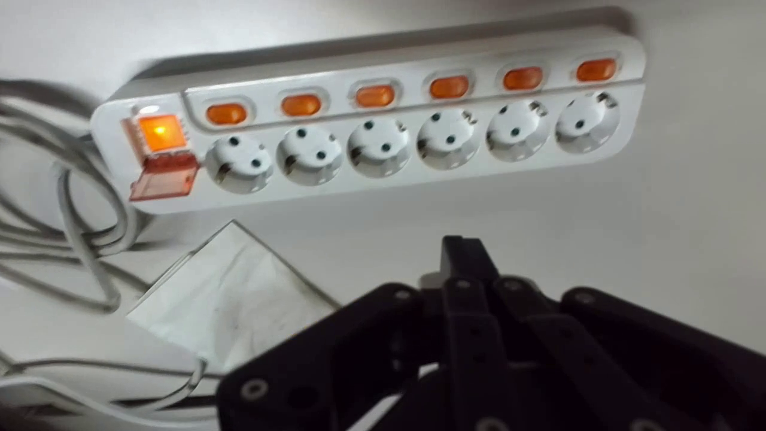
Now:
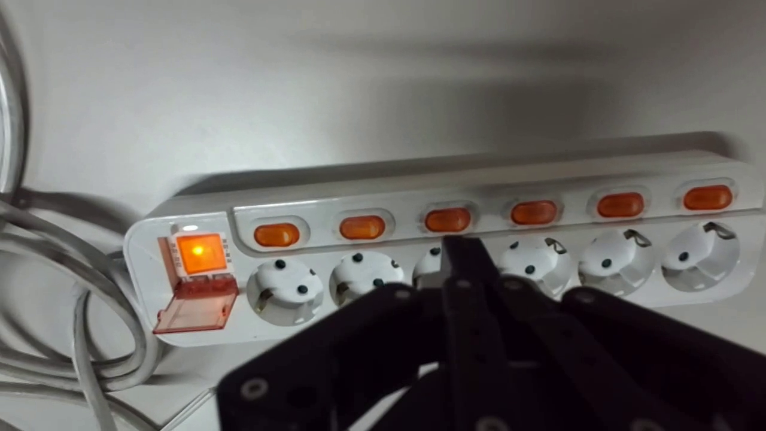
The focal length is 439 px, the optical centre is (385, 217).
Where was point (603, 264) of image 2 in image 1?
[512, 133]
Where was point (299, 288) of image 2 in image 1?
[253, 162]
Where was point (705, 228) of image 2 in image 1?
[598, 99]
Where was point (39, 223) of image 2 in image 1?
[9, 110]
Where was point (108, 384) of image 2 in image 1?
[99, 251]
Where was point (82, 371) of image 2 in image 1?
[75, 241]
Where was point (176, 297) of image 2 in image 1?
[145, 172]
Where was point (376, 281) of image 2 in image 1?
[319, 154]
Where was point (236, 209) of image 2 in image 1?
[188, 91]
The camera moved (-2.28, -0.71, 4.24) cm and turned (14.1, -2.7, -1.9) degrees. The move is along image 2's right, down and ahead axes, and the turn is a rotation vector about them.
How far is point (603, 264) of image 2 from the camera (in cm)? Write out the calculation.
In image 1: (512, 133)
Lens distortion: small
Without the rotation = (512, 133) rotated by (-14.1, 2.7, 1.9) degrees = (534, 246)
Disparity in x = 534 - 603 = -69 px
Pixels from centre = 534 - 385 = 149 px
Depth = (focal length * move right - pixels from centre * move ahead) / disparity = (439 * (-2.28) - 149 * 4.24) / (-69) = (-1000.92 - 631.76) / (-69) = -1632.68 / (-69) = 23.7 cm
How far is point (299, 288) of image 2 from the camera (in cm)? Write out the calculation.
In image 1: (253, 162)
Lens distortion: small
Without the rotation = (253, 162) rotated by (-14.1, 2.7, 1.9) degrees = (276, 267)
Disparity in x = 276 - 299 = -23 px
Pixels from centre = 276 - 385 = -109 px
Depth = (focal length * move right - pixels from centre * move ahead) / disparity = (439 * (-2.28) - (-109) * 4.24) / (-23) = (-1000.92 - (-462.16)) / (-23) = -538.76 / (-23) = 23.4 cm
